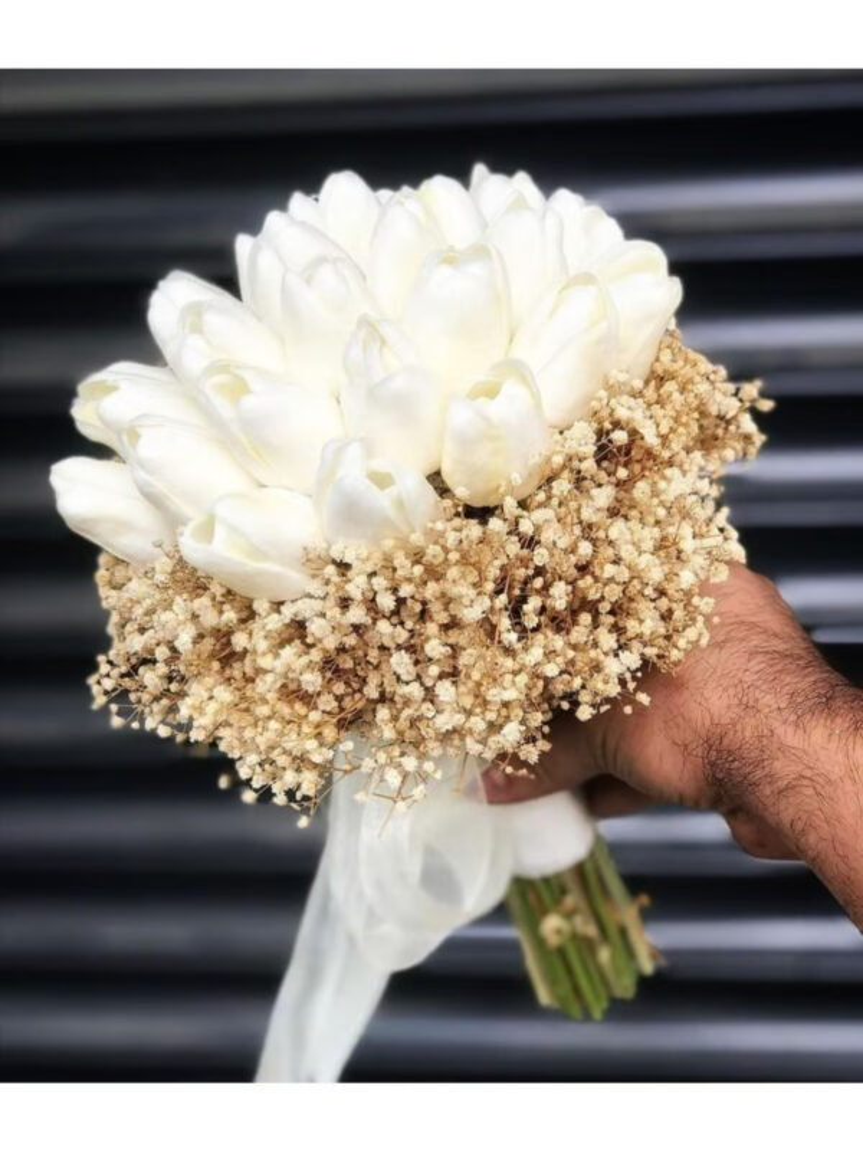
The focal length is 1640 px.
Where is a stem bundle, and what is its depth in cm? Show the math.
Location: (581, 935)
Edges: (565, 871), (601, 1016)
Span in pixels = sqrt((601 - 565)^2 + (1016 - 871)^2) = 149 px
True span: about 6.7 cm
Depth = focal length * true span / span in pixels = 1640 * 6.7 / 149 = 73.7 cm
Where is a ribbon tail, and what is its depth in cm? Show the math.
Location: (321, 996)
Edges: (301, 1082), (330, 852)
Span in pixels = sqrt((330 - 301)^2 + (1082 - 852)^2) = 232 px
True span: about 10.3 cm
Depth = focal length * true span / span in pixels = 1640 * 10.3 / 232 = 72.8 cm
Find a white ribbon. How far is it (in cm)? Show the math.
Location: (403, 901)
Edges: (256, 1076), (570, 794)
Span in pixels = sqrt((570 - 256)^2 + (1076 - 794)^2) = 422 px
True span: about 17.4 cm
Depth = focal length * true span / span in pixels = 1640 * 17.4 / 422 = 67.6 cm
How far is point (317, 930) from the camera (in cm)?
71.7
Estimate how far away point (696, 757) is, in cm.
58.1
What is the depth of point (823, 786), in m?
0.552
